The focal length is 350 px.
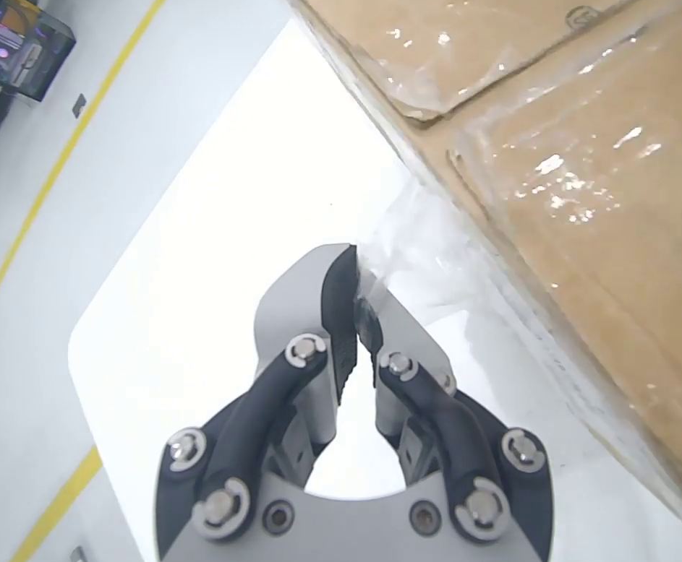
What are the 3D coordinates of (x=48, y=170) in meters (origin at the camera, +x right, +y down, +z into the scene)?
(-1.677, -0.634, 1.947)

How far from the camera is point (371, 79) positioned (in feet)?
0.382

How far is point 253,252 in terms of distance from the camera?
1.188 ft

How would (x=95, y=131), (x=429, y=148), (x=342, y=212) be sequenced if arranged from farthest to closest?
(x=95, y=131) → (x=342, y=212) → (x=429, y=148)

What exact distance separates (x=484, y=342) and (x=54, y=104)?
279.7 centimetres

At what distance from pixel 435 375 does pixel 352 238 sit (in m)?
0.230

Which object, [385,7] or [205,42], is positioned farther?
[205,42]

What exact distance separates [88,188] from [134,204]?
0.420 m

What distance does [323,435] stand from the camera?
97 mm

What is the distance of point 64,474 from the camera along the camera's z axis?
5.089 ft

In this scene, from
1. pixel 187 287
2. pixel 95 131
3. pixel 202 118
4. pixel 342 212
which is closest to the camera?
pixel 342 212

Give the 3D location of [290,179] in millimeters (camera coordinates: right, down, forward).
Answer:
(-51, -103, 349)

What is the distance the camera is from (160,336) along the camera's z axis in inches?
16.38

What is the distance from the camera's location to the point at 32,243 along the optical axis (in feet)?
6.317

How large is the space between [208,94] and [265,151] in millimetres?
1270

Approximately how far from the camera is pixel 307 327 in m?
0.099

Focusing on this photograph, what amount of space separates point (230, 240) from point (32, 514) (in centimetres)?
226.1

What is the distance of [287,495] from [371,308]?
0.195 feet

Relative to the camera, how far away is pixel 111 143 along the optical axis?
1.670 metres

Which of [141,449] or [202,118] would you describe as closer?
[141,449]

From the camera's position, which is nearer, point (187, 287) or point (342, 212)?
point (342, 212)

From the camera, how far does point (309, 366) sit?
3.40 inches

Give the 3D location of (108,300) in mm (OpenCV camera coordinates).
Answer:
(-318, 26, 475)
